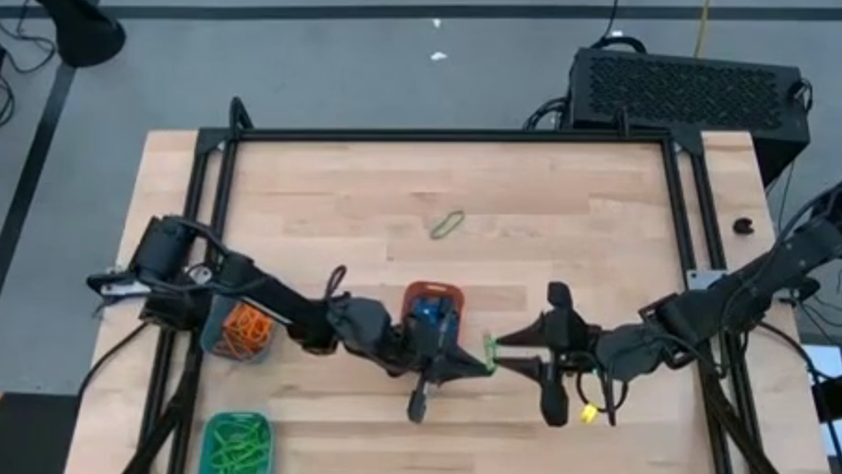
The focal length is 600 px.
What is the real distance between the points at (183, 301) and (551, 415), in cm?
56.5
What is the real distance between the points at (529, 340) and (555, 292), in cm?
7.6
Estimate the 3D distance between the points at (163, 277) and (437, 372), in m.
0.370
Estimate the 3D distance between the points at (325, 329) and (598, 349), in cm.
36.9
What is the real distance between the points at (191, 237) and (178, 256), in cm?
2.8
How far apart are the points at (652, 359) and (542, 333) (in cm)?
16.9
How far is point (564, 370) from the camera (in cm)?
77.0
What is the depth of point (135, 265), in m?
0.668
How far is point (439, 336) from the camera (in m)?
0.854
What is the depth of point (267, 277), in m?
0.745
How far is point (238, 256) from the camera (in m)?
0.712
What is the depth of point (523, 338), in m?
0.811
